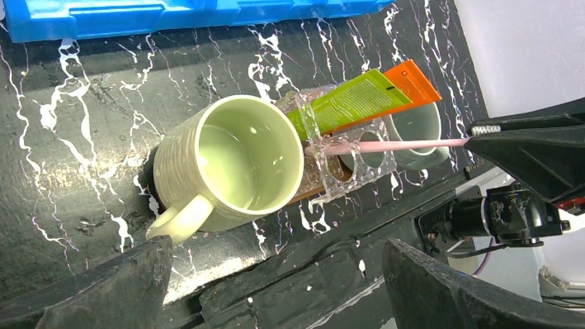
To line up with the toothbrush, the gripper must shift right.
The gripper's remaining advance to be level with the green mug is 16 centimetres.
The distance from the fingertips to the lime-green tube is 17 centimetres.
